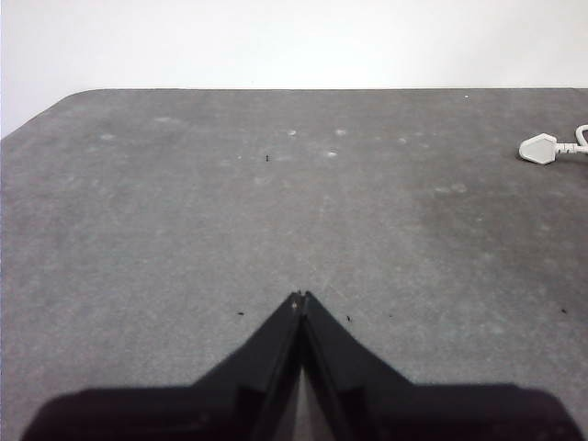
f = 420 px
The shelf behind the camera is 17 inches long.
When you look at this photo, can you tell me which of the two, the spot at (270, 399) or the spot at (446, 149), is positioned farther away from the camera that took it? -> spot at (446, 149)
Judge whether the spot at (201, 277) lies more than 40 cm away from the camera. -> Nope.
Where along the depth axis is the white plug at (541, 148), counting from the camera in centimetres? -> 46.6
Distance of the spot at (38, 127) from the lens in centimetres? -> 55.4
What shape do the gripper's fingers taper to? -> They taper to a point.
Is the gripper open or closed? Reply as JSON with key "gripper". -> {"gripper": "closed"}
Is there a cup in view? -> No, there is no cup in view.
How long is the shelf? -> 17 inches
